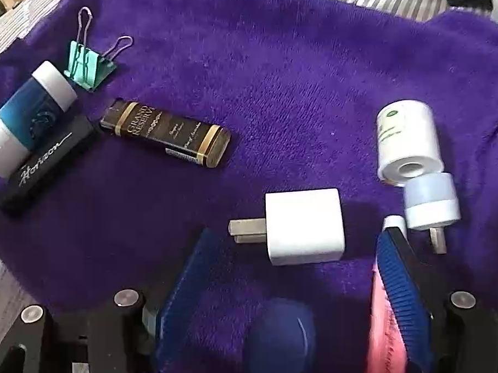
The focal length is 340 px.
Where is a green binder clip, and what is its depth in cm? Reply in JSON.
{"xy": [88, 68], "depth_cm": 19.3}
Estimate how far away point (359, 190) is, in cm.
15.7
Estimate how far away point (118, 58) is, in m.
0.213
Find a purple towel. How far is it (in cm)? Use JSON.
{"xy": [298, 73], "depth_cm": 19.6}
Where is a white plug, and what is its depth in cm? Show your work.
Pixel: (302, 224)
Edge pixels: (229, 232), (342, 224)
Apparent span = √((342 − 229)² + (232 − 224)²) = 113 px
Physical span ≈ 4.4 cm
Distance from the camera = focal length × physical span / apparent span = 340 × 4.4 / 113 = 13.2 cm
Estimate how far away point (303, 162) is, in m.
0.166
